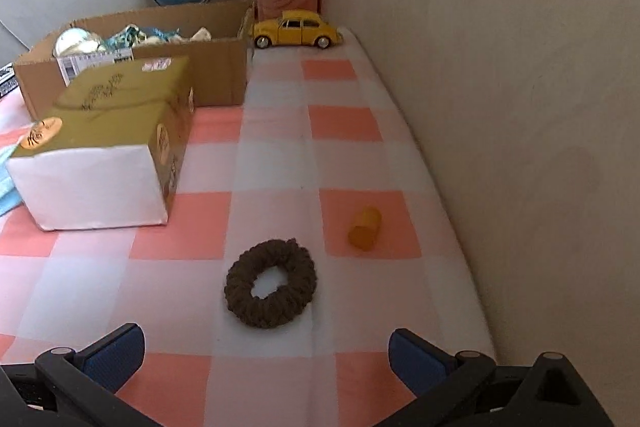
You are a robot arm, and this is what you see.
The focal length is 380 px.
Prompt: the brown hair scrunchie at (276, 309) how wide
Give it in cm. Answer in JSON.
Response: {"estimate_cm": 4.4}

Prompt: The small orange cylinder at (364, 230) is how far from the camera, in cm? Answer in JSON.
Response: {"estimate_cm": 20.2}

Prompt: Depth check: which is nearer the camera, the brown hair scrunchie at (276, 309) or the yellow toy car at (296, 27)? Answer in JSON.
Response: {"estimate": "brown hair scrunchie"}

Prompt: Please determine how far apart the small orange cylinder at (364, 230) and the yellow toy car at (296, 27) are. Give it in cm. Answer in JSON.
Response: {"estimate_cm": 32.8}

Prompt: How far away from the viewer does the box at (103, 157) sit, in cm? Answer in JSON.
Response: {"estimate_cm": 18.3}

